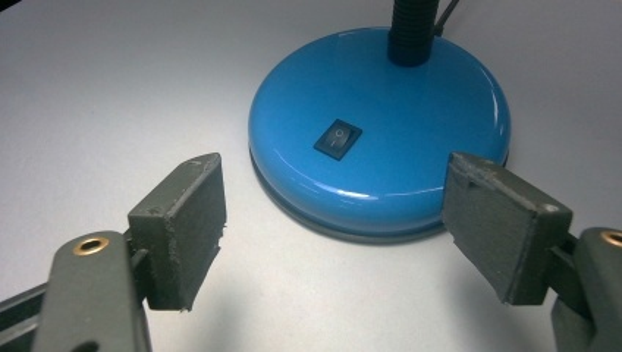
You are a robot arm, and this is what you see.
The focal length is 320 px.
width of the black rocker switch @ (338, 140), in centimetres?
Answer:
The black rocker switch @ (338, 140): about 1.5cm.
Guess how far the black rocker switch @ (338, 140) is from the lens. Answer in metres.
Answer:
Roughly 0.157m.
